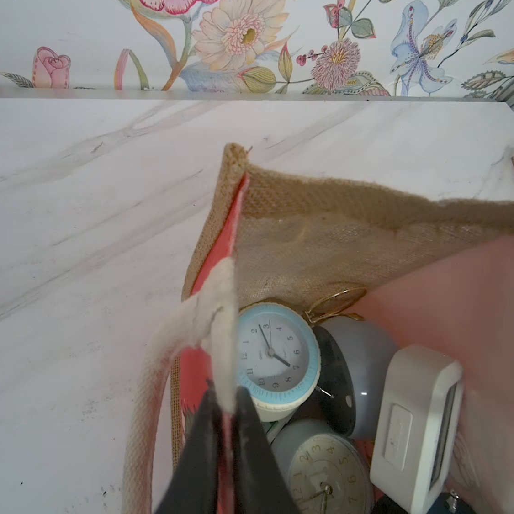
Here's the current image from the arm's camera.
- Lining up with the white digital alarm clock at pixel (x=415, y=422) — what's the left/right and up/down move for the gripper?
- Approximately 4.1 in to the right and 3.0 in down.
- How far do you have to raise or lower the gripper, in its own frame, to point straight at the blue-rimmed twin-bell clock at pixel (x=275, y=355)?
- The gripper's vertical error to the blue-rimmed twin-bell clock at pixel (x=275, y=355), expressed in its own frame, is 4.2 in down.
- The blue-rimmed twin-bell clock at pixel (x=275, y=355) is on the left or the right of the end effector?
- Right, no doubt.
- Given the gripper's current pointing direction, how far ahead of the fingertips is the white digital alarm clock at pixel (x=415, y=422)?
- 1.8 in more.
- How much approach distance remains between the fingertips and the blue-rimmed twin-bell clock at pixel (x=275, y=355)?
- About 4.7 in, forward only.
